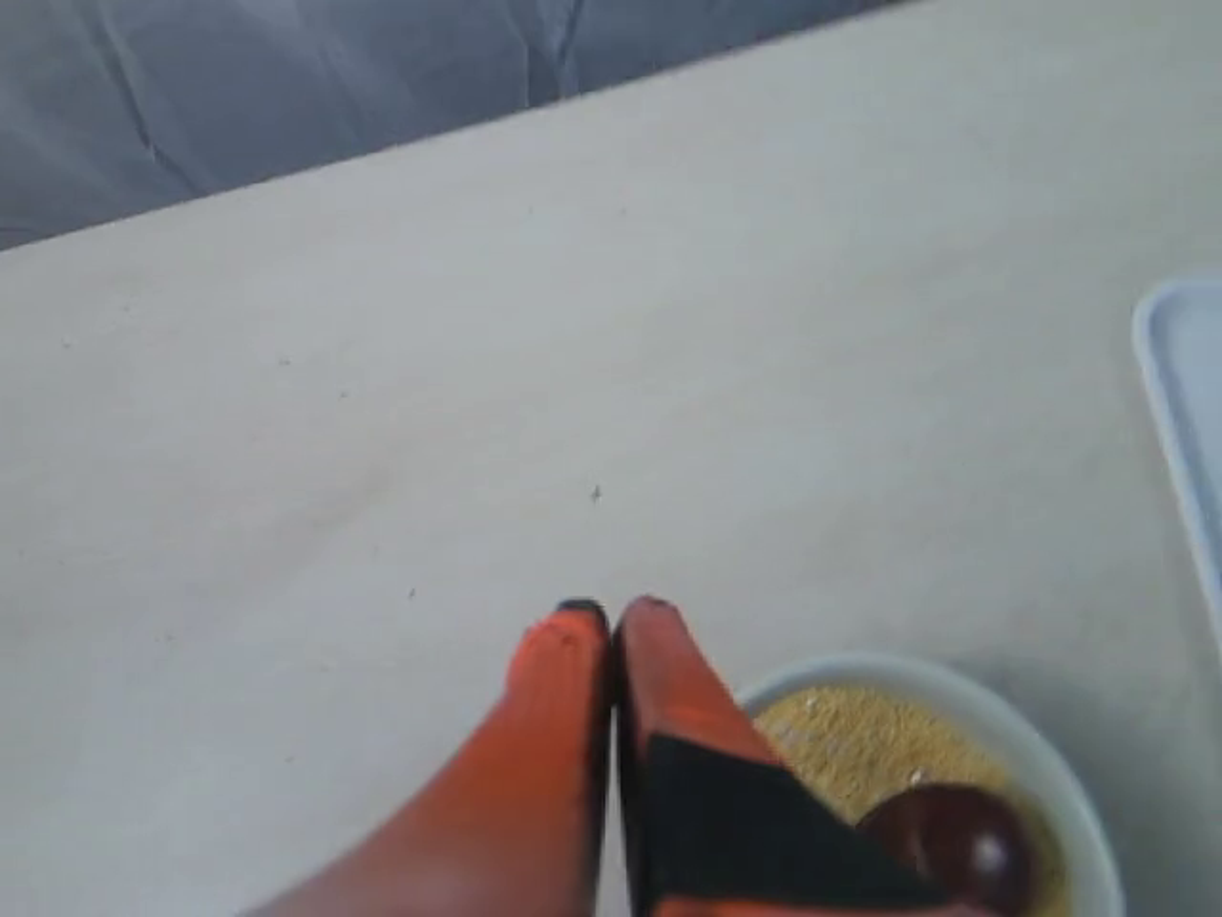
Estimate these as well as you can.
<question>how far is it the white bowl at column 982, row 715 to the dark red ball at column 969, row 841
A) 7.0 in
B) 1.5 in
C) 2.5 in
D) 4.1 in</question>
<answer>B</answer>
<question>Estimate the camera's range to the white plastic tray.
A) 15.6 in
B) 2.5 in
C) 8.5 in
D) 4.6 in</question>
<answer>A</answer>
